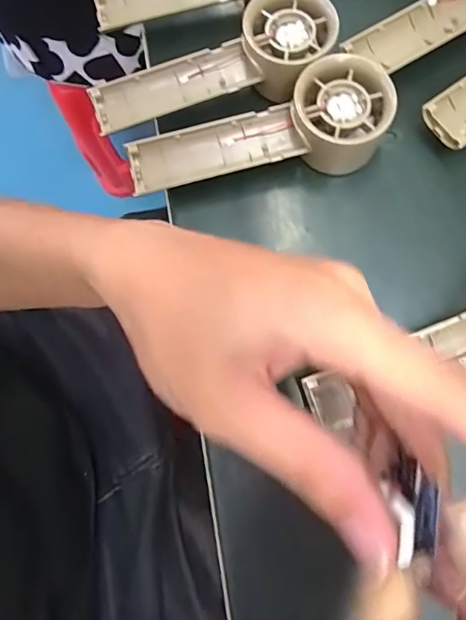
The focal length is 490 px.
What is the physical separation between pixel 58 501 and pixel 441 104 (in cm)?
37.9

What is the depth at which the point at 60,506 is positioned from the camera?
416 millimetres

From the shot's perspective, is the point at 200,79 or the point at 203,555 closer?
the point at 200,79

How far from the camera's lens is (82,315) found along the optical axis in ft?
1.475

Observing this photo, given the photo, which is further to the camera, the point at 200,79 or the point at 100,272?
the point at 200,79

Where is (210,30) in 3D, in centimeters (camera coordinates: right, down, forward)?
(-1.8, -21.1, 32.6)

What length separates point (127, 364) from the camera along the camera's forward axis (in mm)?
465

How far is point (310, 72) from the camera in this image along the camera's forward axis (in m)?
0.253

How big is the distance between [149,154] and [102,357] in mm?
222

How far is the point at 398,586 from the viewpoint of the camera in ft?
0.508

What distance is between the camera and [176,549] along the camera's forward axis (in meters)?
0.488

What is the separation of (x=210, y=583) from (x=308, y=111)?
0.402 metres

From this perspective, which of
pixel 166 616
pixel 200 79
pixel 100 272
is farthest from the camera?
pixel 166 616

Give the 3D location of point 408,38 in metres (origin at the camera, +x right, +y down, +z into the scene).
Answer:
(0.117, -0.180, 0.280)

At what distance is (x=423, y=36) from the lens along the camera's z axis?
0.916ft

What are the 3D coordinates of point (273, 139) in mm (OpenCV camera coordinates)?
(24, -105, 277)

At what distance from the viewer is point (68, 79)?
2.043 ft

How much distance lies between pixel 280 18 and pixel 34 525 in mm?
369

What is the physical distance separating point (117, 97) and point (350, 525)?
258 mm

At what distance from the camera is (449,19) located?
0.905 ft

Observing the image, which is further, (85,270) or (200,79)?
(200,79)

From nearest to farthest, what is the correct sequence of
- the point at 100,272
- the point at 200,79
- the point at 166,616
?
the point at 100,272
the point at 200,79
the point at 166,616

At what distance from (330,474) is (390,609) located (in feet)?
0.108
